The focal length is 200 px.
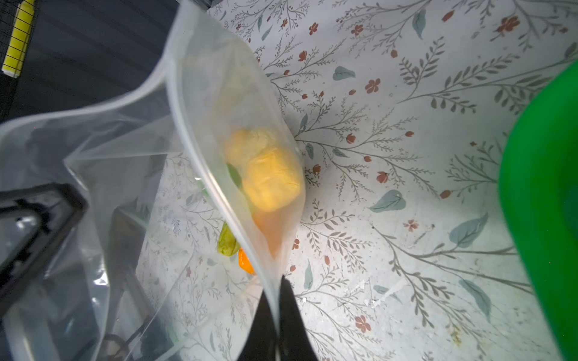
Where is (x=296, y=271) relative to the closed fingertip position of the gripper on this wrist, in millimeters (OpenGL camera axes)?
(23, -62, -159)

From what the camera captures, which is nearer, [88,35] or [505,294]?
[505,294]

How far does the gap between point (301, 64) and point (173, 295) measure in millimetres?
473

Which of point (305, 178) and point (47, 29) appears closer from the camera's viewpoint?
point (305, 178)

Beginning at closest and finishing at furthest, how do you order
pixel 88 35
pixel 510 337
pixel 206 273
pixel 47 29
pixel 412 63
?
pixel 510 337 → pixel 412 63 → pixel 206 273 → pixel 47 29 → pixel 88 35

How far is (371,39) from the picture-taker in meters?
0.244

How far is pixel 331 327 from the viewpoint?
0.216m

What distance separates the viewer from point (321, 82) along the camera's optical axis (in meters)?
0.278

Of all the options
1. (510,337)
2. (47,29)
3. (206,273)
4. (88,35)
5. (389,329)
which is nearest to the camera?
(510,337)

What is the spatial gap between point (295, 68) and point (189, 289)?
1.355 ft

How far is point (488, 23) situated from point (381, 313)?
10.34 inches

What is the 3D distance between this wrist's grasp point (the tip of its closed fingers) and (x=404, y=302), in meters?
0.154

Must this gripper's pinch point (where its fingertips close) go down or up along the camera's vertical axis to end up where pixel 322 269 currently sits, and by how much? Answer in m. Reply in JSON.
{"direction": "down", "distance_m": 0.051}

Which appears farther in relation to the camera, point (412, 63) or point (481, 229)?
point (412, 63)

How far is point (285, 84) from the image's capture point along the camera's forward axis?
32.0 centimetres

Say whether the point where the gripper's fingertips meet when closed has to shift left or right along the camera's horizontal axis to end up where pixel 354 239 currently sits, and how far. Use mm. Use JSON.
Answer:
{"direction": "right", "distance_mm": 82}

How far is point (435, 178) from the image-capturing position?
0.601ft

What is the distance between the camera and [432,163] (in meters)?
0.187

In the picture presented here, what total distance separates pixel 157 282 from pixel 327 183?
1.463ft

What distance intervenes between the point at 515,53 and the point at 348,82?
0.139m

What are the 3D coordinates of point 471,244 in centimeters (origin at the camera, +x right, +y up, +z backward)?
(15.4, -5.1, -16.2)

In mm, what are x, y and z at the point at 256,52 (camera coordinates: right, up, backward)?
(-41, 218, -382)

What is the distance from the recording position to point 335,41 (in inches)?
10.86

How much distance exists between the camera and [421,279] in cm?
17.7

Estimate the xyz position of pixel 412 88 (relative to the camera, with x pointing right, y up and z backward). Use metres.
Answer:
(0.137, 0.084, -0.208)

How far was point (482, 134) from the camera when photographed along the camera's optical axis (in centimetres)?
16.9

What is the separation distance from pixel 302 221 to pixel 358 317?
10.8cm
